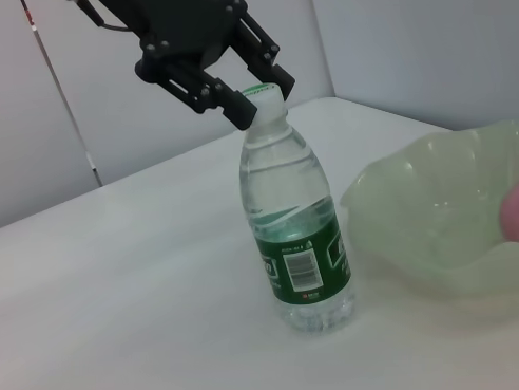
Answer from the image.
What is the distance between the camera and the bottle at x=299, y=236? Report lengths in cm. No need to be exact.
44 cm.

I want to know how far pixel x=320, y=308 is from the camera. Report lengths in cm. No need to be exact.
46 cm.

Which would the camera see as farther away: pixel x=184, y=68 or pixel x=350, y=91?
Pixel x=350, y=91.

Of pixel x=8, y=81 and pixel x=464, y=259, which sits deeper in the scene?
Pixel x=8, y=81.

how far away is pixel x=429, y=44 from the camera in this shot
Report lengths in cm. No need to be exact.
72 cm.

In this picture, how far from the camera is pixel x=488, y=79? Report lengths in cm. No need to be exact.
66 cm.

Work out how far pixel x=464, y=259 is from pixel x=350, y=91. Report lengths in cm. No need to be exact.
45 cm.

